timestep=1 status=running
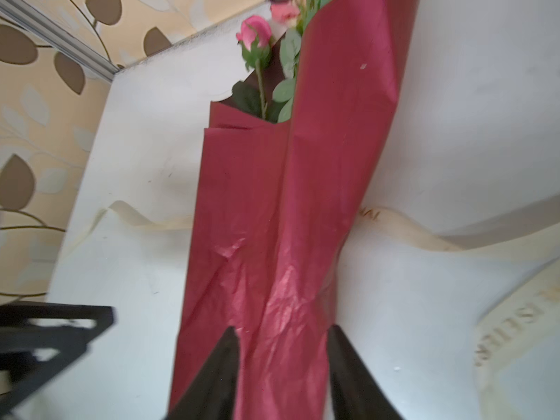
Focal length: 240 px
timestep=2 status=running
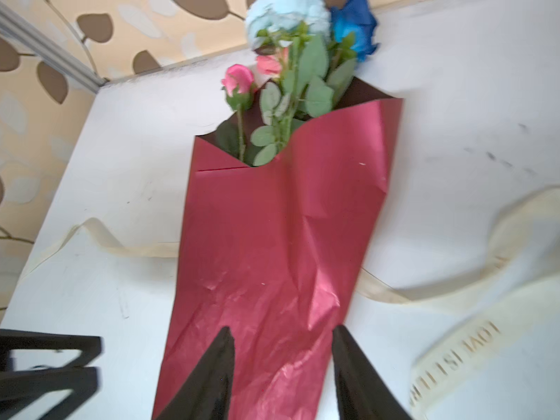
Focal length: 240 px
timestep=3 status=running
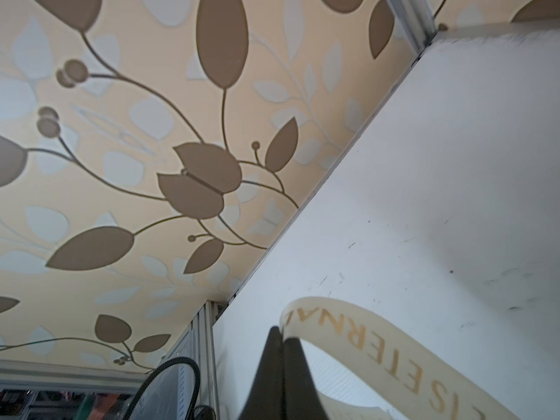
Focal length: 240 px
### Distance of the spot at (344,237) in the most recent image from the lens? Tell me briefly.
Roughly 14.4 inches from the viewpoint.

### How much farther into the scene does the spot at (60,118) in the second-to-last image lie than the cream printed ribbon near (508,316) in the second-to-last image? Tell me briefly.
15.9 inches, approximately.

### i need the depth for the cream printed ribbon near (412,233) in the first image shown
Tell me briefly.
The cream printed ribbon near (412,233) in the first image shown sits about 8.1 inches away.

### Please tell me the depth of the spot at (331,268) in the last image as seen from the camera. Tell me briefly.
About 14.1 inches from the camera.

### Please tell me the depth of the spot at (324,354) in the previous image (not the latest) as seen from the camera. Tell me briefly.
I'd say 7.8 inches.

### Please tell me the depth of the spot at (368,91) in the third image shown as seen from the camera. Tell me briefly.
The camera is 19.1 inches from the spot at (368,91) in the third image shown.

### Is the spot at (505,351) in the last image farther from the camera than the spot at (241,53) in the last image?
nope

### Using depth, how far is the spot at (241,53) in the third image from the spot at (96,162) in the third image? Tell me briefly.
I get 11.8 inches.

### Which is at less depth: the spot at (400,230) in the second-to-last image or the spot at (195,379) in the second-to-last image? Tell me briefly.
Looks like the spot at (195,379) in the second-to-last image.

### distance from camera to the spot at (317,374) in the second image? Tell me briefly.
The depth is 7.8 inches.

